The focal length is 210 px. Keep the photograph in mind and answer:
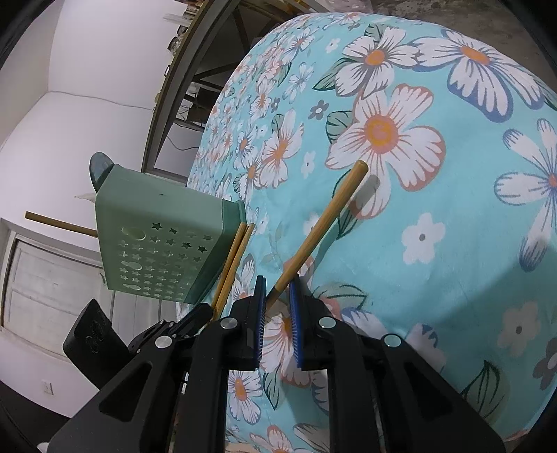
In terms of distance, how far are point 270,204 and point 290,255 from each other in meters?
0.052

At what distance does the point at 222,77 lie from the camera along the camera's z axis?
1522 millimetres

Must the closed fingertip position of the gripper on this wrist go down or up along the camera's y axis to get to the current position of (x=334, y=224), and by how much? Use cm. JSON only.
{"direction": "up", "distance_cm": 3.9}

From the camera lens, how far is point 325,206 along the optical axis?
0.111m

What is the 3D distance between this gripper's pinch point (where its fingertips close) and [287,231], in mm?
37

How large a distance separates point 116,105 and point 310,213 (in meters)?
2.749

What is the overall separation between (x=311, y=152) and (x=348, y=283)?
0.284ft

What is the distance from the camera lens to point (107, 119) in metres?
1.500

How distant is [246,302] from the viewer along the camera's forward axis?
0.327ft

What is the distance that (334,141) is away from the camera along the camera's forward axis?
4.47 inches

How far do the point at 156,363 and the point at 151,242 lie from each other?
0.152 m

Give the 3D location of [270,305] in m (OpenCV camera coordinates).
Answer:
(-0.003, 0.045, 0.125)

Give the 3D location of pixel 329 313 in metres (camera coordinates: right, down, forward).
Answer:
(0.023, 0.037, 0.088)

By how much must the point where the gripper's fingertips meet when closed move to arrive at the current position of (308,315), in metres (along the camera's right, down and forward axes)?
(0.013, 0.000, -0.043)

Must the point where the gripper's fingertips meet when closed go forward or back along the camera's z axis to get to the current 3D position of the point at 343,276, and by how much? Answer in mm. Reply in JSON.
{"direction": "back", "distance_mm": 38}

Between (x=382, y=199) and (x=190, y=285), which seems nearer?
(x=382, y=199)

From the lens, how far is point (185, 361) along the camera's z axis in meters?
0.065

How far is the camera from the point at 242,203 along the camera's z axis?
0.715ft

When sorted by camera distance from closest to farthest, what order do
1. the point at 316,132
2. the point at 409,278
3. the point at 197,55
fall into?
1. the point at 409,278
2. the point at 316,132
3. the point at 197,55

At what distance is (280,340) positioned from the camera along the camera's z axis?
0.386 feet

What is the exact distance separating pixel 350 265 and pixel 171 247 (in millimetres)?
171

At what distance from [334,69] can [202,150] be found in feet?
1.512

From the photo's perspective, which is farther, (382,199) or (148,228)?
(148,228)

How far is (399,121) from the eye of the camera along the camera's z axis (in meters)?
0.078

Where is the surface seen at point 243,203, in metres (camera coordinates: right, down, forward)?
(-0.033, -0.028, 0.216)

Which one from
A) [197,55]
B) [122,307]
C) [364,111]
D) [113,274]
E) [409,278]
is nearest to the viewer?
[409,278]

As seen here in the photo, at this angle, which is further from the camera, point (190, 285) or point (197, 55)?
point (197, 55)
